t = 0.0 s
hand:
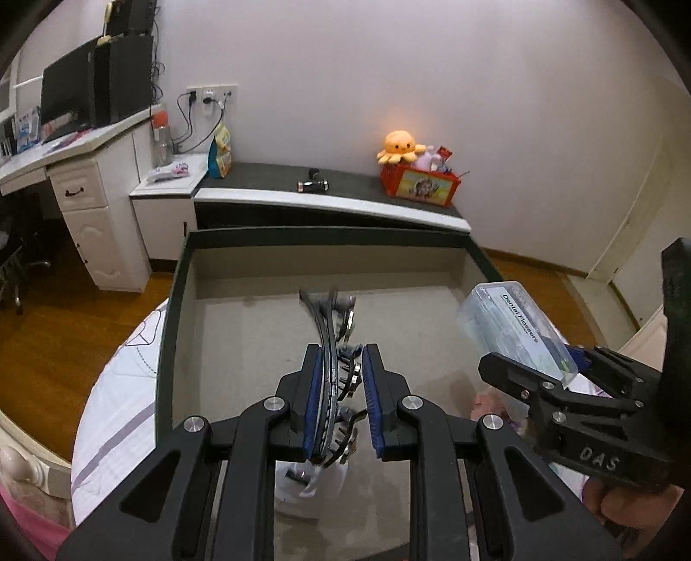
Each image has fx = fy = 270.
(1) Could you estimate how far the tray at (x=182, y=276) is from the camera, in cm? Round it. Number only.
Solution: 17
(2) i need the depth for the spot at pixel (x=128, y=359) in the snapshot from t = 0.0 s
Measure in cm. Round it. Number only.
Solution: 16
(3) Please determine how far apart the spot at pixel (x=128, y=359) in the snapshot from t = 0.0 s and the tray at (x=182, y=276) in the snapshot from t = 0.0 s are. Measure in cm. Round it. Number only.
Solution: 8
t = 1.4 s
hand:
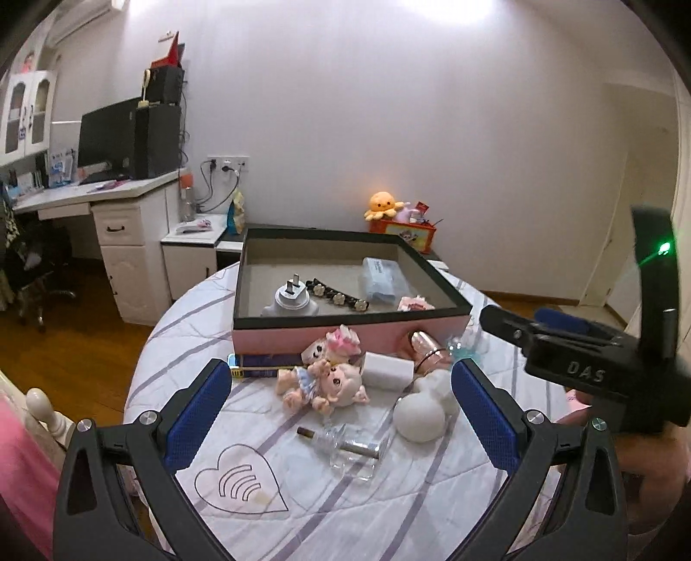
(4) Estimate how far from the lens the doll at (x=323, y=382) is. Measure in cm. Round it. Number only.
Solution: 22
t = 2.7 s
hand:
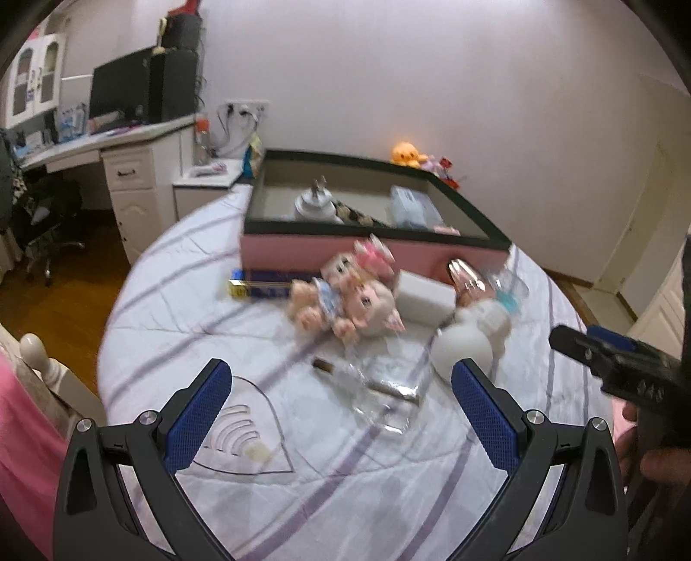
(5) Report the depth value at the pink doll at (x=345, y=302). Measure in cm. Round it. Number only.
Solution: 18
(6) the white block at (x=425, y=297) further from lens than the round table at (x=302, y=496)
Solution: Yes
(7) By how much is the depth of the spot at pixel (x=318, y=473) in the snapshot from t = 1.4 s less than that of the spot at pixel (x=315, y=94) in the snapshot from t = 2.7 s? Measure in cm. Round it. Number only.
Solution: 95
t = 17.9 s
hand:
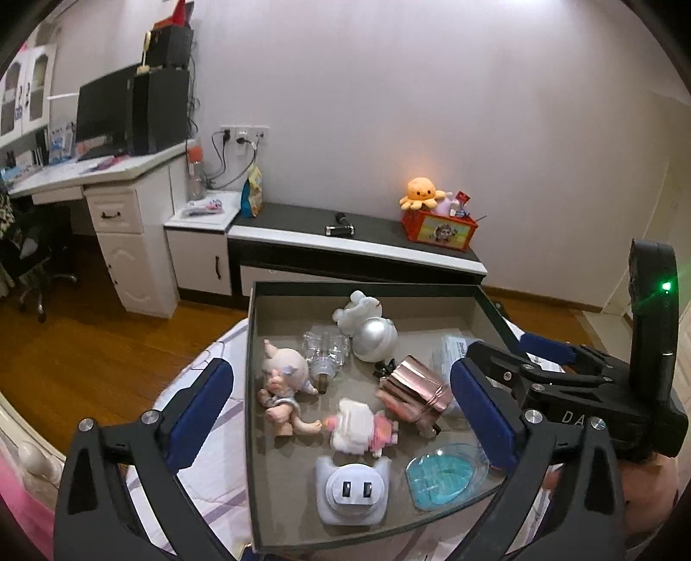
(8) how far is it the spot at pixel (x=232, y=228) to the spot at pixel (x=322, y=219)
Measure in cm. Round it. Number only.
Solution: 42
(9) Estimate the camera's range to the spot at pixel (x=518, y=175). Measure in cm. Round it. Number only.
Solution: 117
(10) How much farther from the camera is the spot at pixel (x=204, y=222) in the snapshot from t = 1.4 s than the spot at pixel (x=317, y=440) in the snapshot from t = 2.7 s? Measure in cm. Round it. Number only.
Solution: 107
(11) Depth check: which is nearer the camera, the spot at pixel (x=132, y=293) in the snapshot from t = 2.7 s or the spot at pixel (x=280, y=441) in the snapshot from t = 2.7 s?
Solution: spot at pixel (x=280, y=441) in the snapshot from t = 2.7 s
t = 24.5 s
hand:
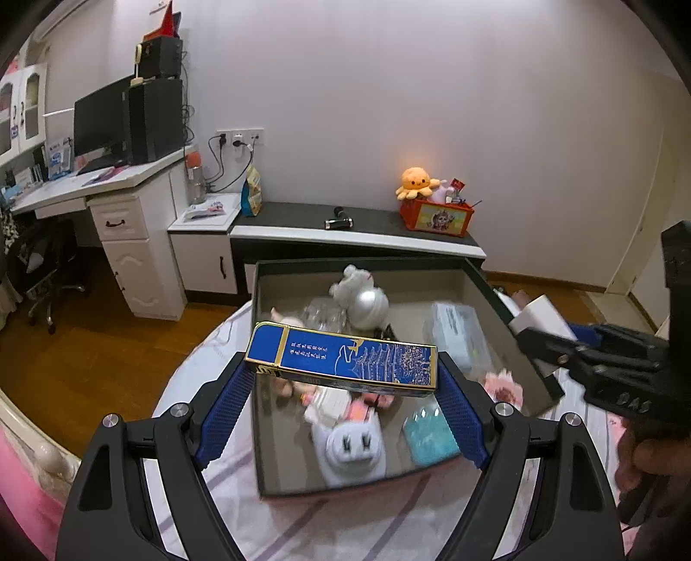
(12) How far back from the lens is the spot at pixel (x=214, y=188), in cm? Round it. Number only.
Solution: 123
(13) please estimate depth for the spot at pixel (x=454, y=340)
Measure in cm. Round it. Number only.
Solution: 25
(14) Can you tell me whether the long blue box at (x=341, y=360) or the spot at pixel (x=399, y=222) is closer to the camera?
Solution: long blue box at (x=341, y=360)
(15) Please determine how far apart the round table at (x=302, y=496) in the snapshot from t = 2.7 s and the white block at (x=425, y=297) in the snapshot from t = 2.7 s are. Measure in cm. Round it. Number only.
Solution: 16
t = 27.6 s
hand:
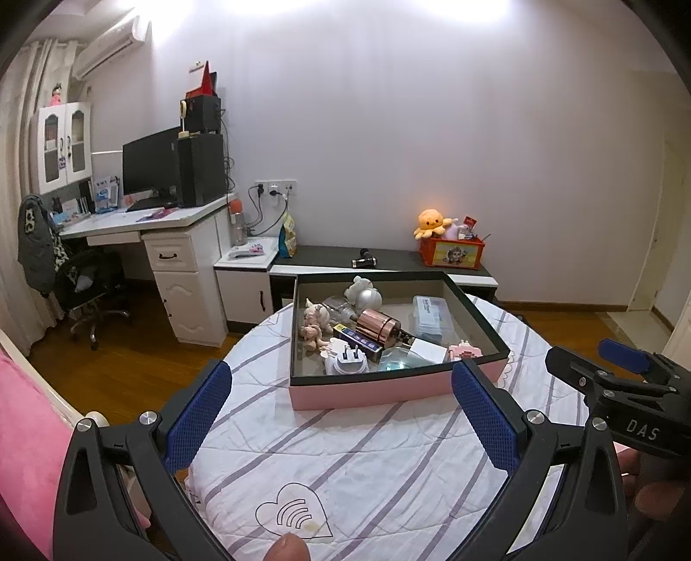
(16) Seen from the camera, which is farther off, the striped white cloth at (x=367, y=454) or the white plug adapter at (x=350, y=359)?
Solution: white plug adapter
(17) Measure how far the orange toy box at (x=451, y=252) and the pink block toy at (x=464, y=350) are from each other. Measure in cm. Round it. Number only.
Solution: 110
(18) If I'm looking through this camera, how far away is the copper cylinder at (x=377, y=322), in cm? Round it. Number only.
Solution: 36
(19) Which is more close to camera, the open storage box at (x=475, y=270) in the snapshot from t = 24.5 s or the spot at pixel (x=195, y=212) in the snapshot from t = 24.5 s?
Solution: open storage box at (x=475, y=270) in the snapshot from t = 24.5 s
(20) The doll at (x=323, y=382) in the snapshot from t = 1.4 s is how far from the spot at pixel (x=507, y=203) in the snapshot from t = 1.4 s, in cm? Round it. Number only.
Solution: 191
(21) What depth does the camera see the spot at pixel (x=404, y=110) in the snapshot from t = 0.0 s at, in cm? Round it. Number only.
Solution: 102
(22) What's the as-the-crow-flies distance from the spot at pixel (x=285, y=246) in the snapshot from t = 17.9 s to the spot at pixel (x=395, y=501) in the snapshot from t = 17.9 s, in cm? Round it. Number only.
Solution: 96
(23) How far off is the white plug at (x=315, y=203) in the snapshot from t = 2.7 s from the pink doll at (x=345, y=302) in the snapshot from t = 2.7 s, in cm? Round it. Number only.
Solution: 10
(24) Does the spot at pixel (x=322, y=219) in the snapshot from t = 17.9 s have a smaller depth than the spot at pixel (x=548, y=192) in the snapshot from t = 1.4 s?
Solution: Yes
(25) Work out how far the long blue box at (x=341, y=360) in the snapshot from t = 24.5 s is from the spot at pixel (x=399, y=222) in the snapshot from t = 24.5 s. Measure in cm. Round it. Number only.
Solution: 126
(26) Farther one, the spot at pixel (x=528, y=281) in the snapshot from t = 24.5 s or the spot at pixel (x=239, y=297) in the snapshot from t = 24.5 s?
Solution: spot at pixel (x=528, y=281) in the snapshot from t = 24.5 s
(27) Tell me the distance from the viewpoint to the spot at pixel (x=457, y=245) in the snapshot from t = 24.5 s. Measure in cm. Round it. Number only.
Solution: 118
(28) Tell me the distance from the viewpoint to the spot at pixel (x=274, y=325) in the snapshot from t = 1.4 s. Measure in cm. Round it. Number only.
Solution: 24
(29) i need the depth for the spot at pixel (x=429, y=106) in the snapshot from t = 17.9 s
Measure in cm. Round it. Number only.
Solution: 99
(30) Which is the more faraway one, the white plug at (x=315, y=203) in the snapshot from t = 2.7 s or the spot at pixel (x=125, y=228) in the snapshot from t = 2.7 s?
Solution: spot at pixel (x=125, y=228) in the snapshot from t = 2.7 s
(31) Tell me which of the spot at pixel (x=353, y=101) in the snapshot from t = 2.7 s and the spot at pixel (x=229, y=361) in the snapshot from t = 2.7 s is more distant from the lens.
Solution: spot at pixel (x=353, y=101) in the snapshot from t = 2.7 s
